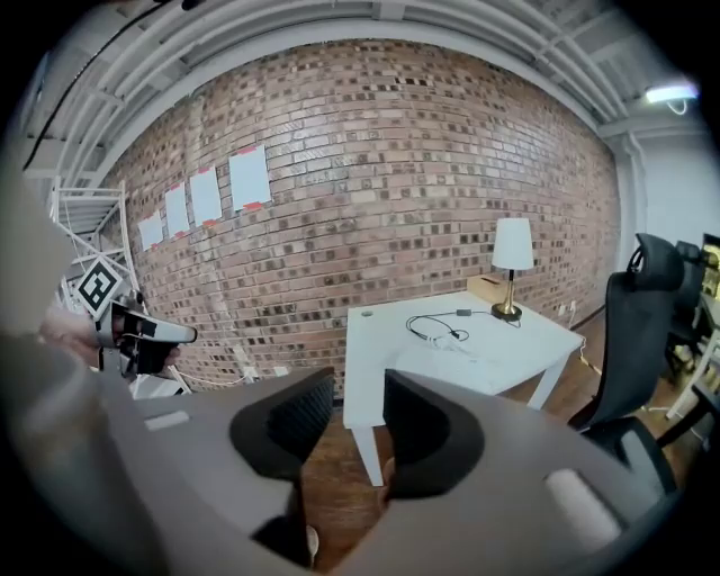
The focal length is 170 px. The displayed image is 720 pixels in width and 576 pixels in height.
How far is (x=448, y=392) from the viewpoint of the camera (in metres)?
0.072

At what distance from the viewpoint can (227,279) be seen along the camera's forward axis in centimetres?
79.9

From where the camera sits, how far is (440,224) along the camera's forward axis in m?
0.769

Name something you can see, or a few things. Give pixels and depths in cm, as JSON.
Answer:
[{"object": "lamp", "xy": [512, 248], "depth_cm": 45.7}]

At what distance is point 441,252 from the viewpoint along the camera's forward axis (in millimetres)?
808

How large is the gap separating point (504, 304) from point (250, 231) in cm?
119.8

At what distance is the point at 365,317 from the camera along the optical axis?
2.453ft

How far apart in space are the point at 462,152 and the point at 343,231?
0.765 meters

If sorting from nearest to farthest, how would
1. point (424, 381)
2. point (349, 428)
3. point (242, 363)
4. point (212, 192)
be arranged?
1. point (424, 381)
2. point (349, 428)
3. point (212, 192)
4. point (242, 363)

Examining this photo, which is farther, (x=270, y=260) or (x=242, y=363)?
(x=242, y=363)

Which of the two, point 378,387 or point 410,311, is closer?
point 378,387

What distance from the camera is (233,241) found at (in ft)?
2.450

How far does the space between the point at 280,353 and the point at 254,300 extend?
0.358 meters

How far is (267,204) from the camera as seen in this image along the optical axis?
71.0 centimetres

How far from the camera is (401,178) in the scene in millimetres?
704

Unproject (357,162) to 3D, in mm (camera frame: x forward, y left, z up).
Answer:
(678, 5, 568)

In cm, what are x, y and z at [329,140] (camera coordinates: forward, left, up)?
(64.0, 13.7, 68.1)

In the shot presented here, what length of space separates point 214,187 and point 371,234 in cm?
88.0
